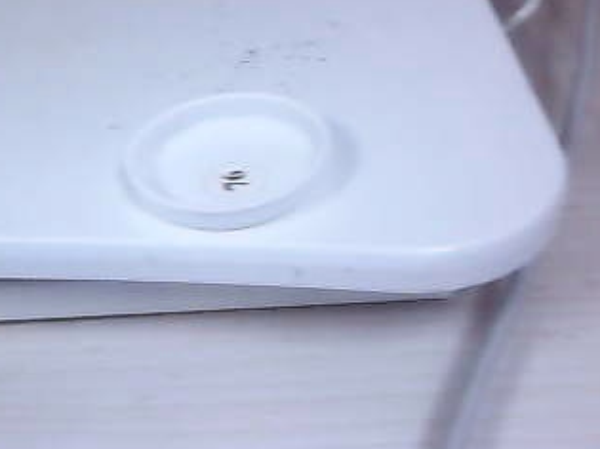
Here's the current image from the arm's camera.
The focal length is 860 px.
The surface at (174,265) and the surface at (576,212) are 6.8 in apart.
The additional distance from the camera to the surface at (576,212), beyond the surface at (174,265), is 3.6 in.
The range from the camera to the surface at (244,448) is 10.5 in.
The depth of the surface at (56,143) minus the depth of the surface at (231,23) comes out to -2.7 in.
